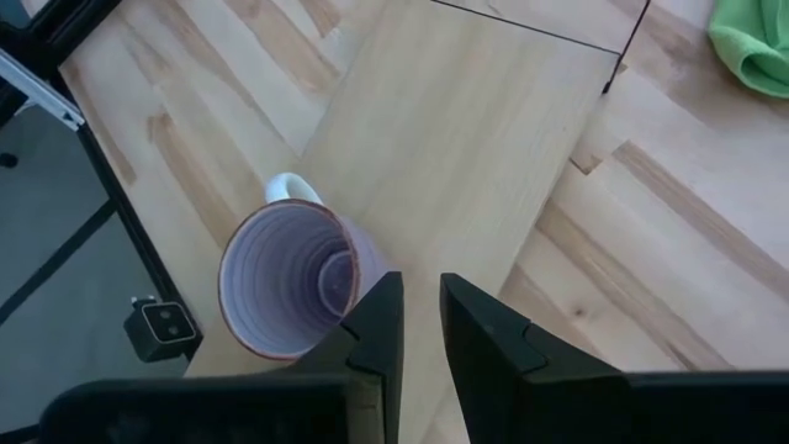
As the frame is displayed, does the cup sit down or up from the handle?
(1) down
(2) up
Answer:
(1)
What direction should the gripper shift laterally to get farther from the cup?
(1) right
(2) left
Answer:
(1)
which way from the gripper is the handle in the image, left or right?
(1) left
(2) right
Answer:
(1)
